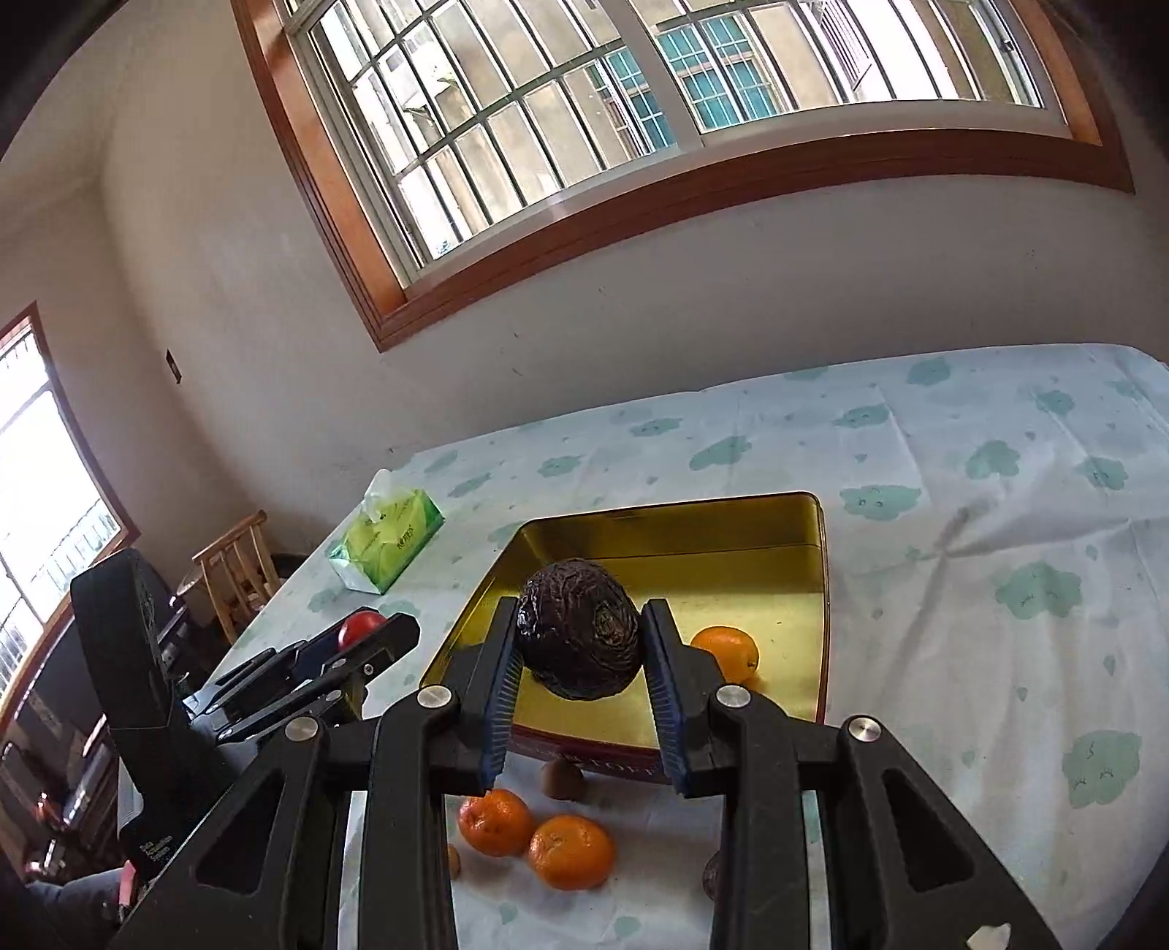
[INFO] the dark wrinkled avocado at (578, 641) observed depth: 10.0 cm.
[INFO] nearer item, the orange at (570, 852) vs the small brown fruit at (562, 780): The orange.
[INFO] the dark wrinkled avocado at (578, 641) measured width: 3.0 cm.
